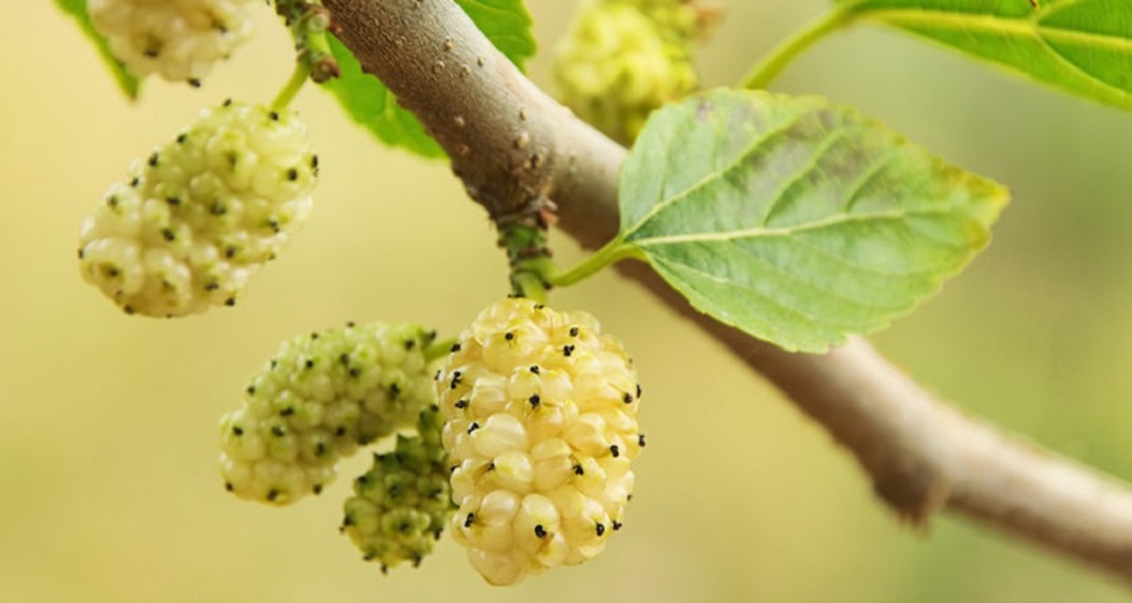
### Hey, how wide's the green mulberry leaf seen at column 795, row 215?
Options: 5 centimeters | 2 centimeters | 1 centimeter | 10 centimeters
2 centimeters

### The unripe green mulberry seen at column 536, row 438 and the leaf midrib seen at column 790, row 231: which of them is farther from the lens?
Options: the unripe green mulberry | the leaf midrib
the leaf midrib

